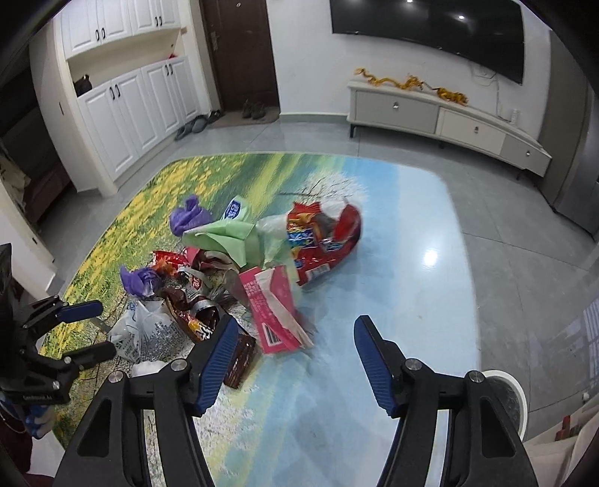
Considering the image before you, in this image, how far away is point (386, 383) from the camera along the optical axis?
0.069 meters

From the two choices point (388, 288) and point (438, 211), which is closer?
point (388, 288)

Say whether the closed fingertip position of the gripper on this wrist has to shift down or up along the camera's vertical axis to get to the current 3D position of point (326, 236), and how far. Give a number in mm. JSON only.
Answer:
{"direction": "up", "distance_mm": 57}

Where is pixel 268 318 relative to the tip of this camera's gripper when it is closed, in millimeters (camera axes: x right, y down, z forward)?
(-21, 6, 37)

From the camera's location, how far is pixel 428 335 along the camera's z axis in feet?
0.574

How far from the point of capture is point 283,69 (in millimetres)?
1385

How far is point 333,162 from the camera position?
1.181 feet

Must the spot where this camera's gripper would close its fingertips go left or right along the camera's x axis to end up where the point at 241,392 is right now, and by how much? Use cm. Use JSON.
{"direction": "left", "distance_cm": 4.6}

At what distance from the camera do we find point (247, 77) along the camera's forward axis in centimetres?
191.5

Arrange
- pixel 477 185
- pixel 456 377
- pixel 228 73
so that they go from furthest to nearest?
pixel 228 73 > pixel 477 185 > pixel 456 377

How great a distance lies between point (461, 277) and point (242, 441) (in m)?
0.264

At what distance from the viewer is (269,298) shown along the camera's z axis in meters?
0.166

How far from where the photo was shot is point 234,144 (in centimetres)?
157.6

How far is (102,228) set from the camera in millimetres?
1139

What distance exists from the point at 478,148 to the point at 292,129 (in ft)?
4.891

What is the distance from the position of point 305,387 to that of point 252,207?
233 mm

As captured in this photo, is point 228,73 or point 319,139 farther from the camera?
point 228,73

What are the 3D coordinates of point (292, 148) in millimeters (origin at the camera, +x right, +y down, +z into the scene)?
(-22, -744, 1408)

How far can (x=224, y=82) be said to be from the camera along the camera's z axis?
200.0cm

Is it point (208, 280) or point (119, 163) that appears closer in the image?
point (208, 280)

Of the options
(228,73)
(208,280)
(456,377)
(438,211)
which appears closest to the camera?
(456,377)

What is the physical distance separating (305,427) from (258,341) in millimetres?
85

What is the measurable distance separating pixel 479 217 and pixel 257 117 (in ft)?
6.810

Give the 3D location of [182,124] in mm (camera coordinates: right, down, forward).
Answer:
(-1235, -1493, 1974)

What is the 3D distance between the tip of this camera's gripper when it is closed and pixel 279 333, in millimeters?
39

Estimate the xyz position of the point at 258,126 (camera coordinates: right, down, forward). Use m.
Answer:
(-0.331, -1.201, 1.794)

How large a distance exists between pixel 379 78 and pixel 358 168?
158.4cm
